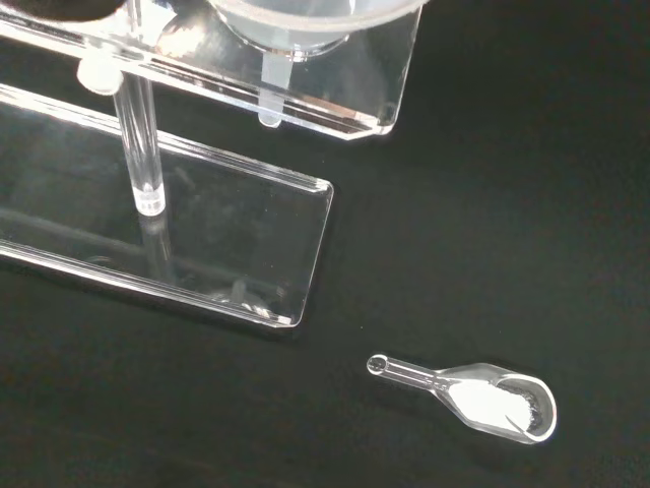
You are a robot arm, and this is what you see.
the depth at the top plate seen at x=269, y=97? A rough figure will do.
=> Approximately 19 centimetres.
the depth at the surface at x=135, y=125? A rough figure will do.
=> Approximately 27 centimetres.
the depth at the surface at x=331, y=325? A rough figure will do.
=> Approximately 35 centimetres.
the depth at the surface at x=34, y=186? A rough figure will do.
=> Approximately 35 centimetres.
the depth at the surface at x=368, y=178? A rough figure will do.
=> Approximately 39 centimetres.
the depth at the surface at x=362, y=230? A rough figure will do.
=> Approximately 38 centimetres.
